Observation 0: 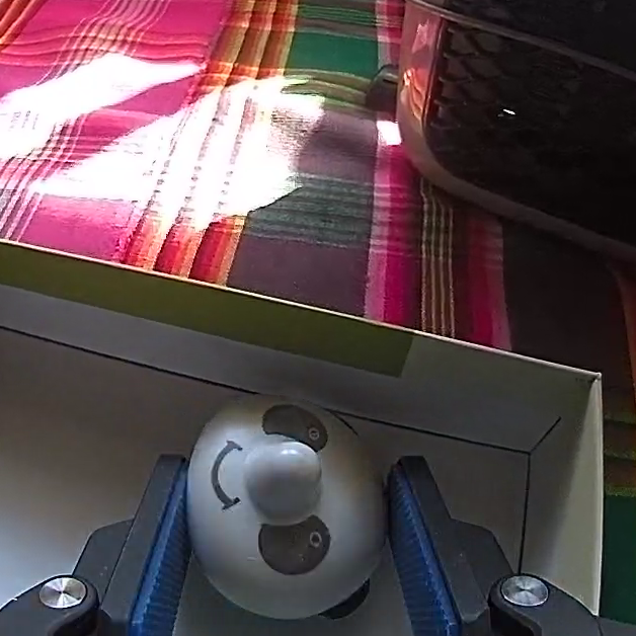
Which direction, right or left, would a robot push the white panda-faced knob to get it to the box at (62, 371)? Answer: left
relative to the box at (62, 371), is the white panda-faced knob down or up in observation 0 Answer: down
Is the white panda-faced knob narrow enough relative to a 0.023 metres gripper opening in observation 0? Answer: Yes.
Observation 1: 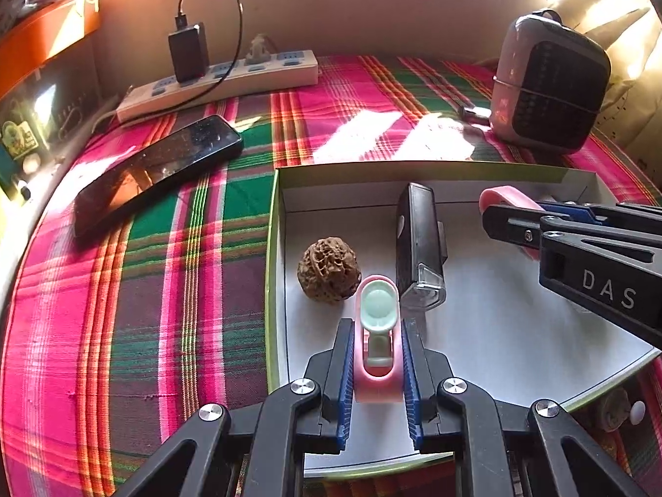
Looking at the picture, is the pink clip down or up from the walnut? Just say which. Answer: down
